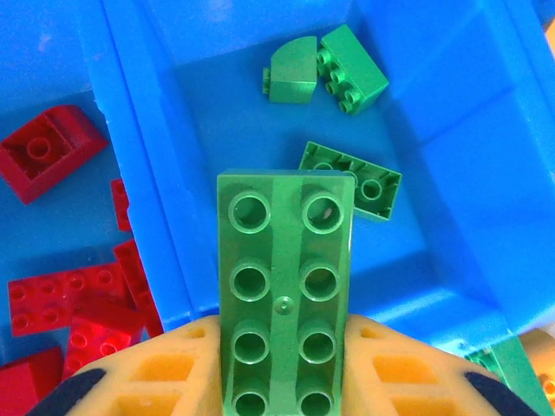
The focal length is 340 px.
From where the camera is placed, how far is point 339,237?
7.9 cm

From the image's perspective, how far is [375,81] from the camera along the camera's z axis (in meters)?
0.214

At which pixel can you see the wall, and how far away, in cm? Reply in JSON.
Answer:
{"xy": [139, 173], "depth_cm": 11.8}

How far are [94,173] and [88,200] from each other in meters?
0.018

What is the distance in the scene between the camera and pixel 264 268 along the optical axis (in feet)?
0.257

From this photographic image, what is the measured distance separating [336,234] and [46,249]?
0.700ft

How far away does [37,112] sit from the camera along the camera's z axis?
0.734 ft

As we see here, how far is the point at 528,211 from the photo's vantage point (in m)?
0.144

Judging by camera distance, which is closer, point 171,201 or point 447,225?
point 171,201

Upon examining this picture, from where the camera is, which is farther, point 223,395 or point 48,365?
point 48,365

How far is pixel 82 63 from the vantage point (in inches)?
7.98

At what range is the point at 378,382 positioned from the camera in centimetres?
6.1

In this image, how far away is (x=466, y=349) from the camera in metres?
0.175

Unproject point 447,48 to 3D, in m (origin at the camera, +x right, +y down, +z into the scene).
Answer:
(0.081, -0.076, 0.161)

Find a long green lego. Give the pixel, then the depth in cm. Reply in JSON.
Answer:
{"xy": [284, 277], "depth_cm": 8.0}

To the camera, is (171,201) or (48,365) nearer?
(171,201)

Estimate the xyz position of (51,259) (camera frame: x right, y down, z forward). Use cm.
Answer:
(-14.5, 3.3, 21.6)

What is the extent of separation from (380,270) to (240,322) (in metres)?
0.169

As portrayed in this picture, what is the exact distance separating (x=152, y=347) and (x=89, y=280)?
5.95 inches
